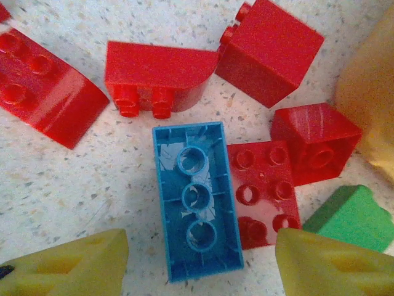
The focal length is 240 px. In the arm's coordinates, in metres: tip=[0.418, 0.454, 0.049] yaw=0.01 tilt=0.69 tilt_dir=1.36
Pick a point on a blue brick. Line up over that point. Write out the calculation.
Blue brick: pixel (197, 197)
Going straight down, the gripper lands at: (196, 236)
Gap right in the image ≈ 0.000 m
Gap up in the image ≈ 0.016 m
Image right, in the arm's axes = (cos(yaw), sin(yaw)) = (cos(0.01), sin(0.01)) = (1.000, 0.010)
Image up, in the arm's axes = (-sin(yaw), cos(yaw)) = (-0.010, 1.000)
Move = gap right × image right + gap up × image up = 0.000 × (1.000, 0.010) + 0.016 × (-0.010, 1.000) = (0.000, 0.016) m
Target = tip + move = (0.418, 0.454) + (0.000, 0.016) = (0.418, 0.470) m
Distance to move = √(0.000² + 0.016²) = 0.016 m
Lined up before moving (within 0.02 m)? 0.016 < 0.02, so yes
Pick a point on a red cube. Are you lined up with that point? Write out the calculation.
Red cube: pixel (317, 142)
Going straight down, the gripper lands at: (196, 236)
Gap right in the image ≈ 0.053 m
Gap up in the image ≈ 0.040 m
Image right, in the arm's axes = (cos(yaw), sin(yaw)) = (cos(0.01), sin(0.01)) = (1.000, 0.010)
Image up, in the arm's axes = (-sin(yaw), cos(yaw)) = (-0.010, 1.000)
Move = gap right × image right + gap up × image up = 0.053 × (1.000, 0.010) + 0.040 × (-0.010, 1.000) = (0.053, 0.041) m
Target = tip + move = (0.418, 0.454) + (0.053, 0.041) = (0.471, 0.495) m
Distance to move = √(0.053² + 0.041²) = 0.067 m
Lined up (within 0.02 m)? 0.067 ≥ 0.02, so no
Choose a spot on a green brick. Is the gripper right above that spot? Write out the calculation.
Green brick: pixel (351, 216)
Going straight down, the gripper lands at: (196, 236)
Gap right in the image ≈ 0.079 m
Gap up in the image ≈ 0.006 m
Image right, in the arm's axes = (cos(yaw), sin(yaw)) = (cos(0.01), sin(0.01)) = (1.000, 0.010)
Image up, in the arm's axes = (-sin(yaw), cos(yaw)) = (-0.010, 1.000)
Move = gap right × image right + gap up × image up = 0.079 × (1.000, 0.010) + 0.006 × (-0.010, 1.000) = (0.079, 0.007) m
Target = tip + move = (0.418, 0.454) + (0.079, 0.007) = (0.497, 0.461) m
Distance to move = √(0.079² + 0.007²) = 0.079 m
Lined up (within 0.02 m)? 0.079 ≥ 0.02, so no
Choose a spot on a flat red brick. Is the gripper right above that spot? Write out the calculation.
Flat red brick: pixel (262, 192)
Going straight down, the gripper lands at: (196, 236)
Gap right in the image ≈ 0.029 m
Gap up in the image ≈ 0.018 m
Image right, in the arm's axes = (cos(yaw), sin(yaw)) = (cos(0.01), sin(0.01)) = (1.000, 0.010)
Image up, in the arm's axes = (-sin(yaw), cos(yaw)) = (-0.010, 1.000)
Move = gap right × image right + gap up × image up = 0.029 × (1.000, 0.010) + 0.018 × (-0.010, 1.000) = (0.029, 0.018) m
Target = tip + move = (0.418, 0.454) + (0.029, 0.018) = (0.447, 0.472) m
Distance to move = √(0.029² + 0.018²) = 0.034 m
Lined up (within 0.02 m)? 0.034 ≥ 0.02, so no
